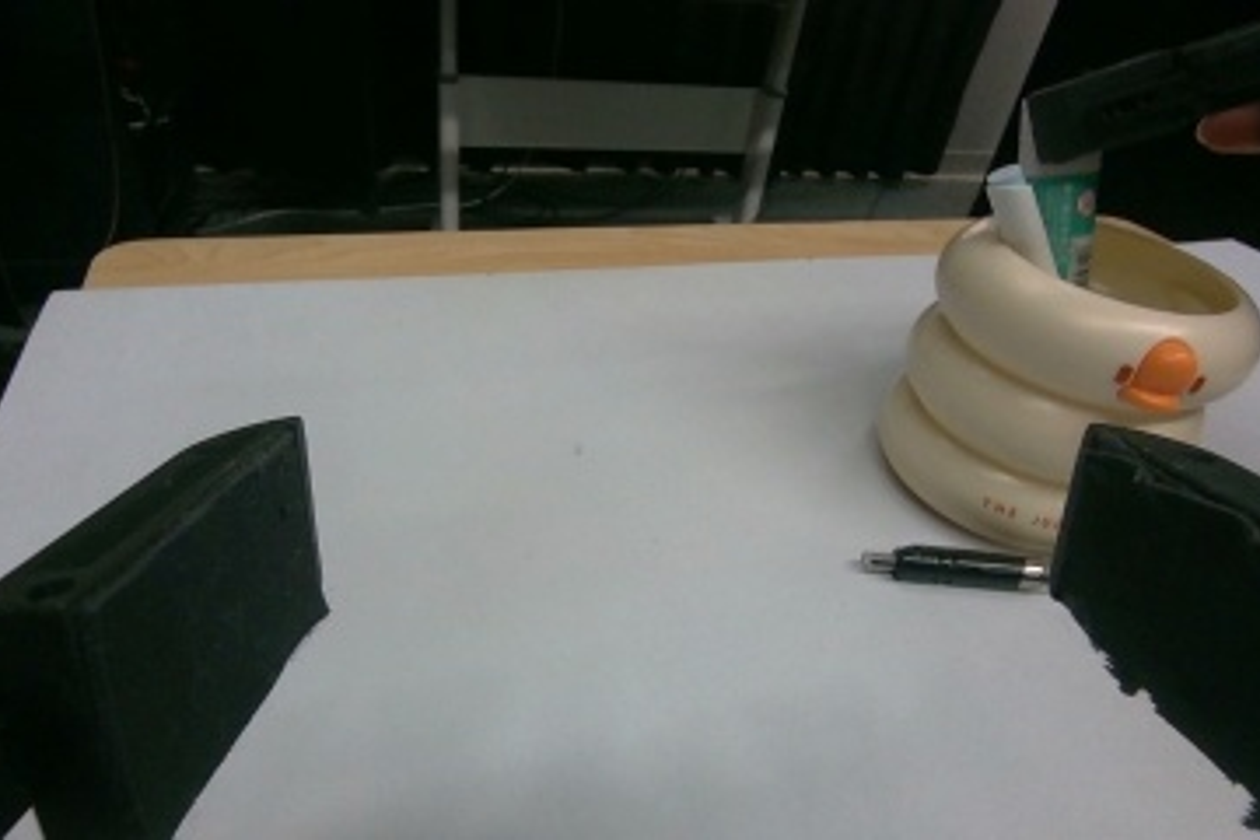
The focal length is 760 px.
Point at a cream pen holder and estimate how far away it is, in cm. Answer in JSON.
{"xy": [1041, 358], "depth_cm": 23.7}
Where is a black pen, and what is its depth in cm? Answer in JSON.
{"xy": [918, 565], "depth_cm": 25.9}
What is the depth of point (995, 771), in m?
0.209
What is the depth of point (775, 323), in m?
0.397
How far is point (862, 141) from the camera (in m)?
2.375
